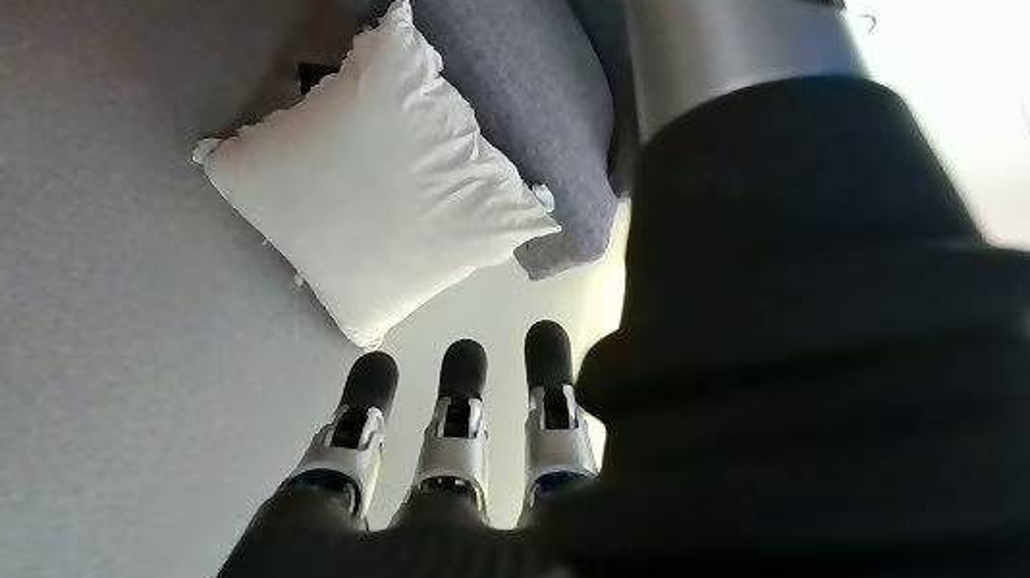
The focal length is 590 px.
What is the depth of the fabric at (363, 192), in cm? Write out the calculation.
Real size ≈ 33.0 cm
Opposite edges: (279, 250), (476, 117)
Size in the image = sqrt((476 - 279)^2 + (250 - 117)^2) = 238 px
Distance from the camera = focal length * real size / size in the image = 590 * 33.0 / 238 = 81.8 cm
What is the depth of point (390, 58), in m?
0.759
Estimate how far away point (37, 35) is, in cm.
73.6
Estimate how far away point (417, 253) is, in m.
0.816
